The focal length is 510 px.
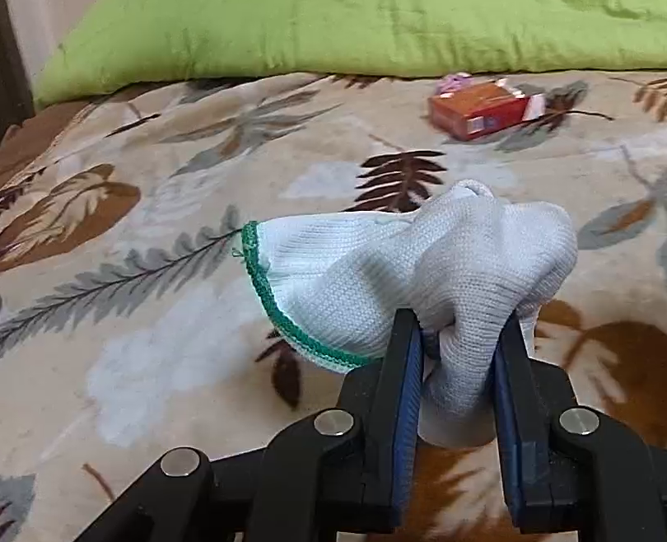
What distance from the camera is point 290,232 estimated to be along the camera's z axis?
5.51 inches

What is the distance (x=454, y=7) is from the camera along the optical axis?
482 millimetres

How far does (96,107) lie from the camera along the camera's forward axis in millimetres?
578

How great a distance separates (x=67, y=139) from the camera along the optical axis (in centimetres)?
52.4

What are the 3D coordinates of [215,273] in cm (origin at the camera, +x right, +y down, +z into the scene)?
(-7.1, 0.3, 30.0)

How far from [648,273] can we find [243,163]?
0.29m

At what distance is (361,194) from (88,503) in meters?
0.26

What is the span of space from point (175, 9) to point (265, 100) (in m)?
0.19

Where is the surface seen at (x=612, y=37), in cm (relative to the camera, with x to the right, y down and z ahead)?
(29.5, -25.1, 44.4)

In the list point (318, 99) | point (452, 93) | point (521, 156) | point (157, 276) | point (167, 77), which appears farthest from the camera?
point (167, 77)

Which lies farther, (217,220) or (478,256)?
(217,220)

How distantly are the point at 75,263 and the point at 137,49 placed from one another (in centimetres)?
33.3

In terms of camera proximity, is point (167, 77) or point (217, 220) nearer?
point (217, 220)

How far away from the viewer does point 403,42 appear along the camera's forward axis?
0.49 metres

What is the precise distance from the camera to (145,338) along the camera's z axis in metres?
0.27

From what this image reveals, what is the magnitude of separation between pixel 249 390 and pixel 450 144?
0.26 m

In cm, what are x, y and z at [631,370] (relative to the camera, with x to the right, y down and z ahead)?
(12.8, 4.9, 19.4)

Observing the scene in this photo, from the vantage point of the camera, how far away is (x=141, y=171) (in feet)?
1.41

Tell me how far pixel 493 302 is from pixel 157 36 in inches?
22.84

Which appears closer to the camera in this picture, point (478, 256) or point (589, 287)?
point (478, 256)

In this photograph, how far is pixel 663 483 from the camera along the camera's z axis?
0.201 feet

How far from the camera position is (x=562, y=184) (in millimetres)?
315

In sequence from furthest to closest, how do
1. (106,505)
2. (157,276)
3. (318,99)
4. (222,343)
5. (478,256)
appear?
(318,99), (157,276), (222,343), (106,505), (478,256)
